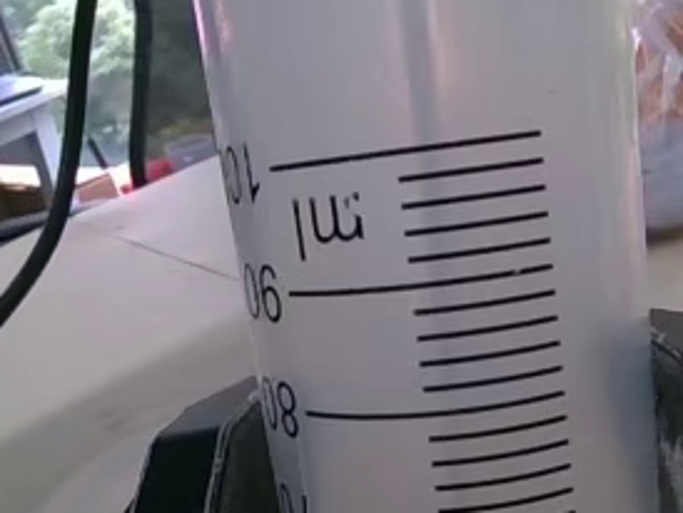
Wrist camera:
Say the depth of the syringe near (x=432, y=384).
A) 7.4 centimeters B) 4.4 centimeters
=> A
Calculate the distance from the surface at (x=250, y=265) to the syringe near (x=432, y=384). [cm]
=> 1.9 centimeters
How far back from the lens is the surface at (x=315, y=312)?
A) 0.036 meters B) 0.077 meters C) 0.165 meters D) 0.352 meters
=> B
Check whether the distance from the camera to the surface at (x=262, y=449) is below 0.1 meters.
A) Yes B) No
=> A
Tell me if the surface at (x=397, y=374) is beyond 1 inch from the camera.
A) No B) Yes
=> B
